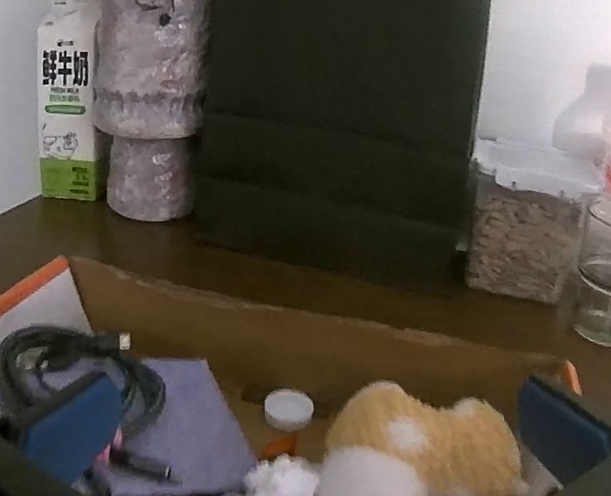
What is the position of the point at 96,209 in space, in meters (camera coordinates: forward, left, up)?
(0.678, 0.239, 0.044)

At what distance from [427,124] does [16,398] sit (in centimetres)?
39.3

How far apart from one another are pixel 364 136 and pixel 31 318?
0.322 m

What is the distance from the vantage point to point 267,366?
387 mm

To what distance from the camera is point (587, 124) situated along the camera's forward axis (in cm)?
56.9

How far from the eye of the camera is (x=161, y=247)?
606mm

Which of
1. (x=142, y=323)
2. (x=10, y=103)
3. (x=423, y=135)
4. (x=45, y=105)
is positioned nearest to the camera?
(x=142, y=323)

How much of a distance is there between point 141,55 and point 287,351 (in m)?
0.352

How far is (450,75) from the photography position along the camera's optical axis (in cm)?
49.2

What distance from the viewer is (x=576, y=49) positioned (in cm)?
55.7

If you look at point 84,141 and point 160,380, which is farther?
point 84,141

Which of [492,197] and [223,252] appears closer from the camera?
[492,197]

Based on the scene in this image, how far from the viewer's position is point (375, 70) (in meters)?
0.517

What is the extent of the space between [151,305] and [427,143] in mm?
273

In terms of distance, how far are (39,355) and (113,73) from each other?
0.382 meters

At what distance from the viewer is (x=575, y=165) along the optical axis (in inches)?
21.66

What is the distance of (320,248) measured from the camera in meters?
0.589

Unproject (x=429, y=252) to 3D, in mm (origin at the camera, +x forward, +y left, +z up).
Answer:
(555, -113, -4)

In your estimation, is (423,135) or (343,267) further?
(343,267)

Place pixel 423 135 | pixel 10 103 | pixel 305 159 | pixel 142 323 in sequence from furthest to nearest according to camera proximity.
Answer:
pixel 10 103
pixel 305 159
pixel 423 135
pixel 142 323

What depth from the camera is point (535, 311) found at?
54.0cm

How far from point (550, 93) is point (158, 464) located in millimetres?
518

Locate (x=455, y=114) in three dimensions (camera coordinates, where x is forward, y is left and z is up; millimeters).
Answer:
(503, -127, 112)
